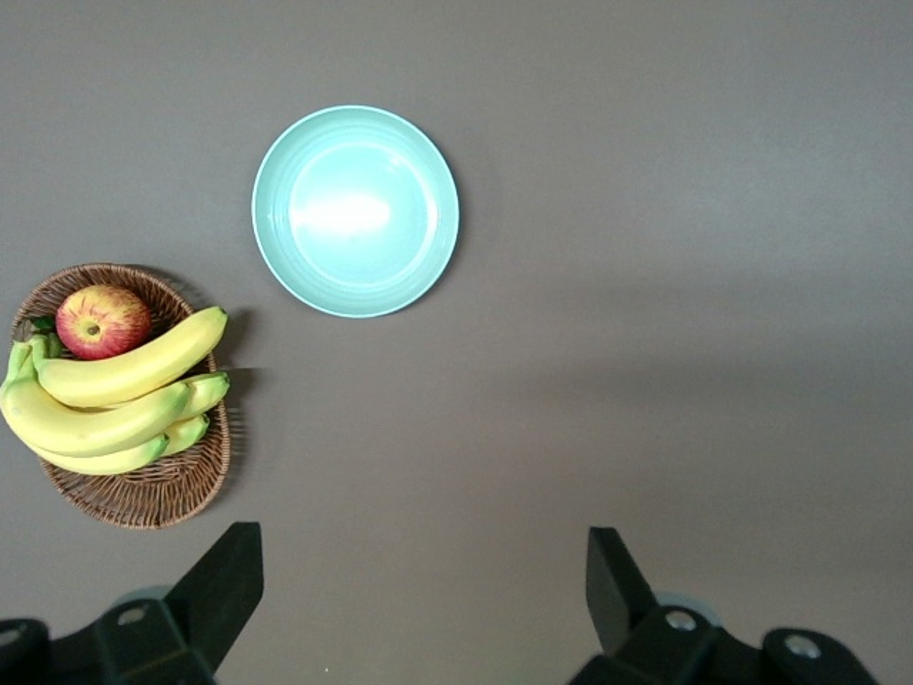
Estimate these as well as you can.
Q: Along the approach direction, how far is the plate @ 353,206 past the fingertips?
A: 39.6 centimetres
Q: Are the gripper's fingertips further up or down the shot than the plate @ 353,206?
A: down
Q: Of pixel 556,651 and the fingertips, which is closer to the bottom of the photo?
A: pixel 556,651
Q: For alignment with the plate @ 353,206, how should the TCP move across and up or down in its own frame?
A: left 9.7 centimetres; up 16.8 centimetres
